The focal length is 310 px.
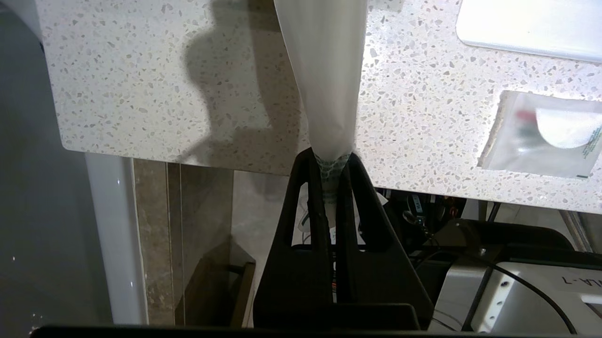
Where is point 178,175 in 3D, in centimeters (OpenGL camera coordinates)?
(-25.0, -0.6, -61.0)

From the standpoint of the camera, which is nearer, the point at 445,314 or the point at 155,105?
the point at 155,105

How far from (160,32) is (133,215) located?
0.445m

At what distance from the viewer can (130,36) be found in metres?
0.235

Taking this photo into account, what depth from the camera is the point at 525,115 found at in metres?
0.250

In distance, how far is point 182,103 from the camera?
0.837ft

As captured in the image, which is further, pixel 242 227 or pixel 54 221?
pixel 242 227

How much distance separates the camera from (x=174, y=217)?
0.623 m

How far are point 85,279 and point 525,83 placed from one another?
4.271 feet

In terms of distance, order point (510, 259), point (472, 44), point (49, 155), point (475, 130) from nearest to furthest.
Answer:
1. point (472, 44)
2. point (475, 130)
3. point (510, 259)
4. point (49, 155)

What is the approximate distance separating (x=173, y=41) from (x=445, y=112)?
0.739 ft

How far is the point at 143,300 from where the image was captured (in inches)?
25.67

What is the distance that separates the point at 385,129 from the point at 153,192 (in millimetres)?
471

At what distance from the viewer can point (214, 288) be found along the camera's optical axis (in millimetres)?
1065

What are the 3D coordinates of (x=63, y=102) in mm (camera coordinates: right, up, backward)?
(-202, 59, -256)

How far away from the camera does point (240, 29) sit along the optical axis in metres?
0.233

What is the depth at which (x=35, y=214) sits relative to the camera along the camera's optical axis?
3.146ft
